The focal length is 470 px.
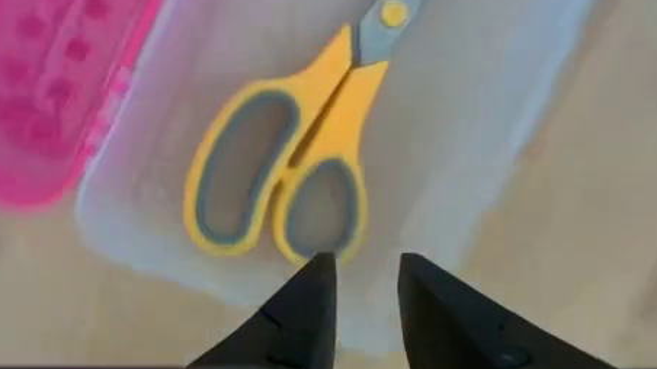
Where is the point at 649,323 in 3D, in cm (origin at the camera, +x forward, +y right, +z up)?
(24.9, 17.1, -7.4)

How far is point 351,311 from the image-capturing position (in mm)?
213

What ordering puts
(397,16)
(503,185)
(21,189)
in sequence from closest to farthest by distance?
1. (21,189)
2. (397,16)
3. (503,185)

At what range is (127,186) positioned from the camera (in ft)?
0.602

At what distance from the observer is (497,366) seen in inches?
2.35

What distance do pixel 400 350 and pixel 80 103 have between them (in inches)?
6.88

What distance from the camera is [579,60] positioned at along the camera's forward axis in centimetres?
21.9

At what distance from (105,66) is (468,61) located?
14.7 cm

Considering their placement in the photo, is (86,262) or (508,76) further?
(508,76)

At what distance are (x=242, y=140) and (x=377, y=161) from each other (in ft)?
0.190

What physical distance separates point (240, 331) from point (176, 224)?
131 millimetres

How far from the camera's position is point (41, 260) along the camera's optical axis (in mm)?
186

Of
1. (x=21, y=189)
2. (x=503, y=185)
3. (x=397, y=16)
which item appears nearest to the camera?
(x=21, y=189)

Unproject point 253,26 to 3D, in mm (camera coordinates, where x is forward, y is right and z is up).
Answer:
(186, -29, 62)

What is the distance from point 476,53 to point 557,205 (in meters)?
0.085

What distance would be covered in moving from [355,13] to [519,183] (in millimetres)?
109

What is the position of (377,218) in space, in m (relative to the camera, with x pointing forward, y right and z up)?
(0.206, 0.021, -0.015)

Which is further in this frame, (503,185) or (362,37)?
(503,185)

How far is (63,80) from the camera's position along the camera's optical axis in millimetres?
175

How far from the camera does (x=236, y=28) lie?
18.4 cm

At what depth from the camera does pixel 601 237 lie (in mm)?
236

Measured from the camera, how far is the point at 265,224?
7.59 inches

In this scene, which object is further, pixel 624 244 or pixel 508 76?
pixel 624 244
